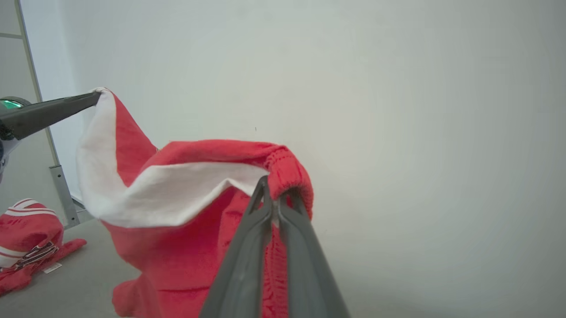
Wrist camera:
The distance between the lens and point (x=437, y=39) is 0.342 m.
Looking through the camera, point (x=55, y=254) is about 0.403 m away.
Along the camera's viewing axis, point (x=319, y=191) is 0.496 m out.
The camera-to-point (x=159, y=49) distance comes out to 0.638 m.
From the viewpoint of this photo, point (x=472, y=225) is 0.373 m away.
